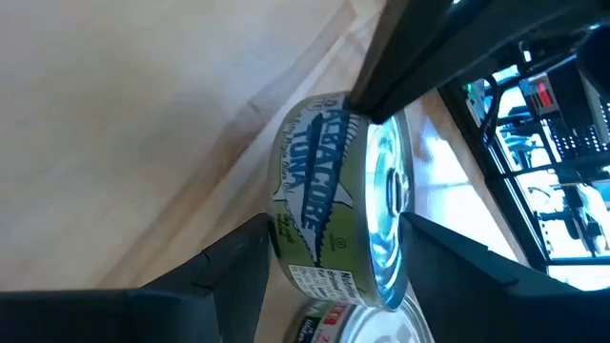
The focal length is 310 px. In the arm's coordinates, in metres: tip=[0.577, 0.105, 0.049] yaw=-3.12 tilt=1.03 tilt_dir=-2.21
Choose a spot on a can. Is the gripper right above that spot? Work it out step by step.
Can: at (339, 166)
Going straight down, the gripper lands at: (341, 224)
Offset right in the image ≈ -0.021 m
Offset up in the image ≈ 0.011 m
Image right, in the arm's axes = (cos(yaw), sin(yaw)) = (cos(-3.12), sin(-3.12)) = (-1.000, -0.022)
Image up, in the arm's axes = (-sin(yaw), cos(yaw)) = (0.022, -1.000)
Move = offset right * image right + offset up * image up = -0.021 * (-1.000, -0.022) + 0.011 * (0.022, -1.000) = (0.021, -0.011) m
New position = tip + move = (0.577, 0.105) + (0.021, -0.011) = (0.598, 0.094) m
Distance to move = sqrt(0.021^2 + (-0.011)^2) = 0.024 m
Lined up (within 0.02 m)? 0.024 >= 0.02, so no
